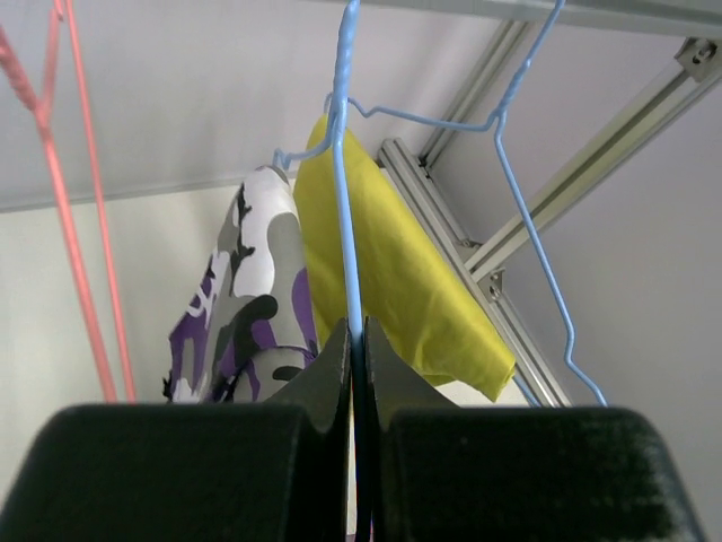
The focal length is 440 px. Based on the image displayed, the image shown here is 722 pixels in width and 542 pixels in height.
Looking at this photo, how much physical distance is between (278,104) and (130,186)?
240 millimetres

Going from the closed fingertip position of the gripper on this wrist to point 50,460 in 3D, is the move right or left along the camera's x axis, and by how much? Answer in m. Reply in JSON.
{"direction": "left", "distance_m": 0.021}

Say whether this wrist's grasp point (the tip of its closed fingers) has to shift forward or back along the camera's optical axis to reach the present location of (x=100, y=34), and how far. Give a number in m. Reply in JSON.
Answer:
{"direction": "forward", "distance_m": 0.286}

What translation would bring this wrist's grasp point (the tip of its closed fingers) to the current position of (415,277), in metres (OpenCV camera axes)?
(0.040, -0.016, 0.185)

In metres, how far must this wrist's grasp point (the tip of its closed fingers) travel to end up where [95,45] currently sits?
0.470

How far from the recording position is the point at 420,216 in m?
0.791

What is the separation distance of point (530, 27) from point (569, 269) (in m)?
0.375

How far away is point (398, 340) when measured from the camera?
353 millimetres

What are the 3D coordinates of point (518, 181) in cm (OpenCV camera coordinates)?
(26.3, -15.9, 75.2)

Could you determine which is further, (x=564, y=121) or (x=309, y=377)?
(x=564, y=121)

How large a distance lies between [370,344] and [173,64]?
509 millimetres

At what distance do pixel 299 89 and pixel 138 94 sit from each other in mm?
208

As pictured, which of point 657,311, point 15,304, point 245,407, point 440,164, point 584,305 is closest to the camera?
point 245,407

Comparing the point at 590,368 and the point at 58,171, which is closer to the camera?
the point at 58,171

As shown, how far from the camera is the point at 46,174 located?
1.792ft

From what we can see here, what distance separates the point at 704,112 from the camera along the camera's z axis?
19.80 inches

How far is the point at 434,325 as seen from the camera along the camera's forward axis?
1.064 ft

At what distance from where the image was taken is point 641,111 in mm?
450

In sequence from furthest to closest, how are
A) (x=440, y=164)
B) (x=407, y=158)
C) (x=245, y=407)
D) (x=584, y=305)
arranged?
1. (x=440, y=164)
2. (x=407, y=158)
3. (x=584, y=305)
4. (x=245, y=407)

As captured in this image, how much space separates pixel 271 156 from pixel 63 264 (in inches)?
12.94

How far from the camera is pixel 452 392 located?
647 millimetres

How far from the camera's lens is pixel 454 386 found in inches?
25.64

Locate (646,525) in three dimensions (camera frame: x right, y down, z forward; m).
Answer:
(0.019, 0.017, 0.029)

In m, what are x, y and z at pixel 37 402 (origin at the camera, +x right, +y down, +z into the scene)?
(-0.352, 0.138, 0.469)

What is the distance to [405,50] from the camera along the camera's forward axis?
0.641 metres

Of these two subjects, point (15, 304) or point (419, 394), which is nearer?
point (419, 394)

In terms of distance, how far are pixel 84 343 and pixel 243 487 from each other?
1.912ft
